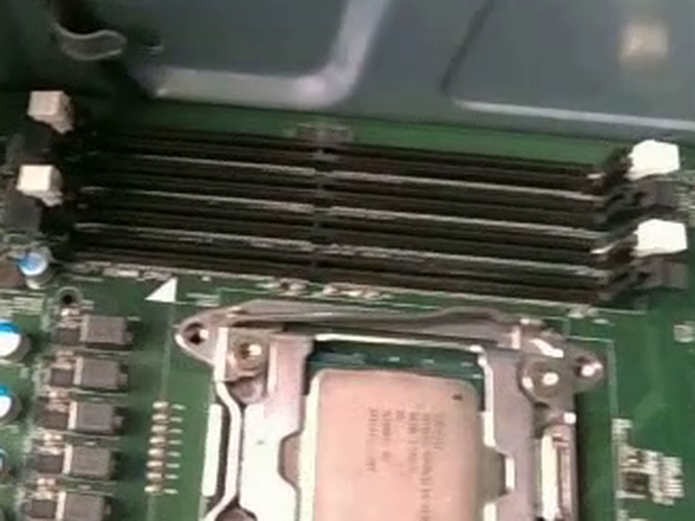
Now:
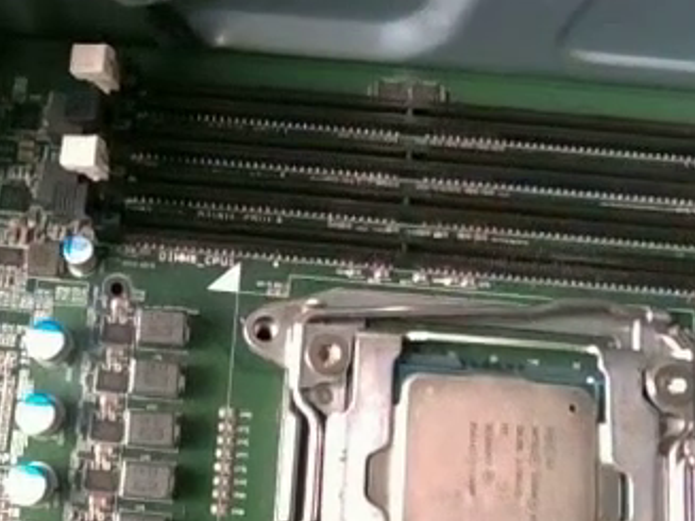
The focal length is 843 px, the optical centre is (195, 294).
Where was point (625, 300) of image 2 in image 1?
[504, 309]
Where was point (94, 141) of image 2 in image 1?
[48, 170]
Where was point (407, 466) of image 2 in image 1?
[316, 448]
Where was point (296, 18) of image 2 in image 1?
[224, 72]
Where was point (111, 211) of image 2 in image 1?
[62, 230]
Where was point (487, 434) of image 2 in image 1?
[385, 420]
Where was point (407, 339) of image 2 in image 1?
[316, 340]
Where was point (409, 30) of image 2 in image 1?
[320, 83]
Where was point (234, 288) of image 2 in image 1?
[170, 298]
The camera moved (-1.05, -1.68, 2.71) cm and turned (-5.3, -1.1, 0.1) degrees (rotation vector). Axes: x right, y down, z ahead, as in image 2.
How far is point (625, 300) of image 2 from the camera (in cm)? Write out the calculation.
In image 1: (504, 309)
Lens distortion: small
With the camera's turn undone = (504, 309) rotated by (5.3, 1.1, -0.1) degrees = (523, 230)
Disparity in x = 523 - 625 = -102 px
Pixels from centre = 523 - 195 = 328 px
Depth = (focal length * move right - pixels from centre * move ahead) / disparity = (843 * (-1.05) - 328 * 2.71) / (-102) = (-885.15 - 888.88) / (-102) = -1774.03 / (-102) = 17.4 cm
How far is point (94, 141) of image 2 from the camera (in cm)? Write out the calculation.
In image 1: (48, 170)
Lens distortion: small
With the camera's turn undone = (48, 170) rotated by (5.3, 1.1, -0.1) degrees = (62, 90)
Disparity in y = 90 - 141 = -51 px
Pixels from centre = 90 - 294 = -204 px
Depth = (focal length * move down - pixels from centre * move ahead) / disparity = (843 * (-1.68) - (-204) * 2.71) / (-51) = (-1416.24 - (-552.84)) / (-51) = -863.4 / (-51) = 16.9 cm
